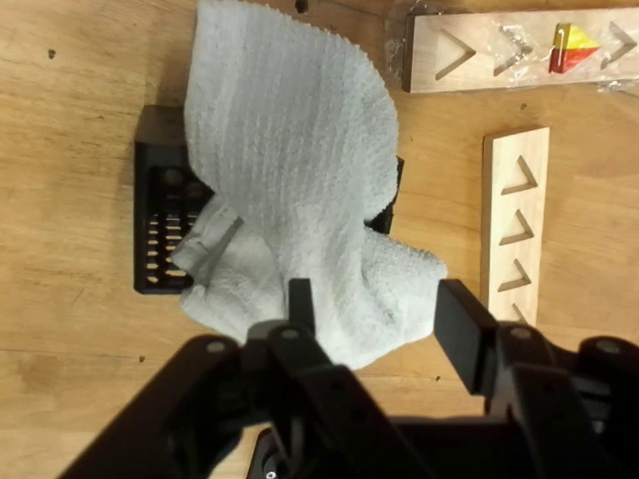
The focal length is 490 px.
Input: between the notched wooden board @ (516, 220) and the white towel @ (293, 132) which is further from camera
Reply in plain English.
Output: The notched wooden board is farther.
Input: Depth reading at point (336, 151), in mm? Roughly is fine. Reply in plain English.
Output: Point (336, 151) sits about 210 millimetres away.
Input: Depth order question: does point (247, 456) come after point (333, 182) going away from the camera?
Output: yes
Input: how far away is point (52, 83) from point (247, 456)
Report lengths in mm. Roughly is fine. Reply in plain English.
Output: Estimated: 371 millimetres.
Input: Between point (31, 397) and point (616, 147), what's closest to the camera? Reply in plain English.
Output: That's point (31, 397).
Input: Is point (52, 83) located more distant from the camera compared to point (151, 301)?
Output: no
